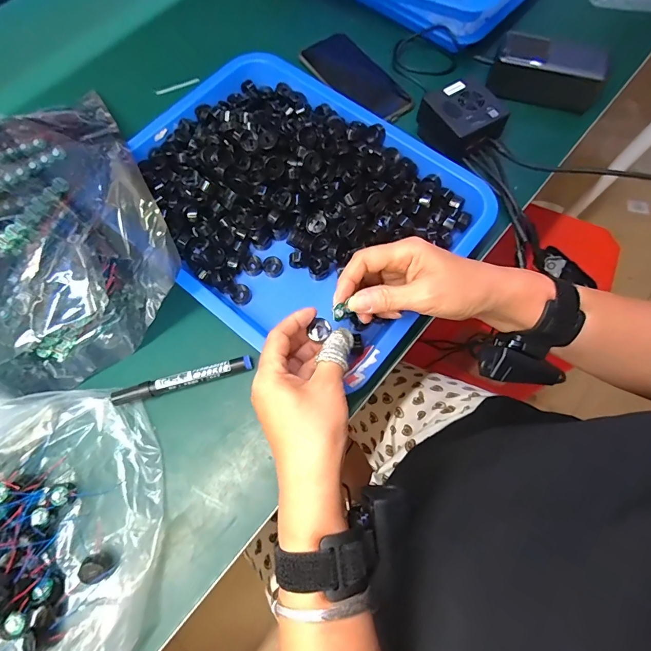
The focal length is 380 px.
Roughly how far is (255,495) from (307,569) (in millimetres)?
133

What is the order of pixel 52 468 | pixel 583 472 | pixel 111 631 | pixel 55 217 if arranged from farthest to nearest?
1. pixel 55 217
2. pixel 52 468
3. pixel 111 631
4. pixel 583 472

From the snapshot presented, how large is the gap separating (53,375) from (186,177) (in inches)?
9.77

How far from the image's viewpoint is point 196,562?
0.330 metres

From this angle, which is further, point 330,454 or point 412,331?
point 412,331

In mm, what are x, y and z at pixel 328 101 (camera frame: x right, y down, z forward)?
(3, -274, 467)

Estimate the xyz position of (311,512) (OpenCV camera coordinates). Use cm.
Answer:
(-0.9, 11.6, 23.7)

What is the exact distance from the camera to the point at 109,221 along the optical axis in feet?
1.326

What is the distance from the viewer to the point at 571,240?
0.692m

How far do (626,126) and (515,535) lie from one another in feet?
4.626

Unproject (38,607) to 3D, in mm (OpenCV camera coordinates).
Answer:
(-232, 228, 309)

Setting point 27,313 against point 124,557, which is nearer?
point 124,557

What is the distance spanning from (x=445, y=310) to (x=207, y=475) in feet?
0.853

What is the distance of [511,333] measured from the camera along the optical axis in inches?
13.48

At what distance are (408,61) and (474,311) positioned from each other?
16.67 inches

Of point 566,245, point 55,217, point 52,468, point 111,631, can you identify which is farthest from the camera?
point 566,245

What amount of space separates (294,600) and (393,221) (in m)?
0.334

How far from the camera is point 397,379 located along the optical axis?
586 millimetres

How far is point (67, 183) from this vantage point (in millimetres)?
418

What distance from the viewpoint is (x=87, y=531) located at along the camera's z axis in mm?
330

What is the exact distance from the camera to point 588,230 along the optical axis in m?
0.697

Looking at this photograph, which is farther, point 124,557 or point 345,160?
point 345,160

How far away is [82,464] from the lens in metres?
0.354
